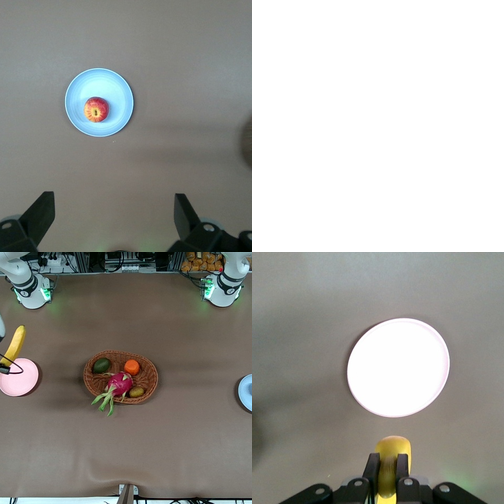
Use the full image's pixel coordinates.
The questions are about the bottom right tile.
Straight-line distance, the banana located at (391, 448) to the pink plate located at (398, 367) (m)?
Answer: Close to 0.264 m.
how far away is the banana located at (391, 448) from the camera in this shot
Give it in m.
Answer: About 0.164 m.
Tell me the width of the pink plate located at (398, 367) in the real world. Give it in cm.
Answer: 19.7 cm or so.
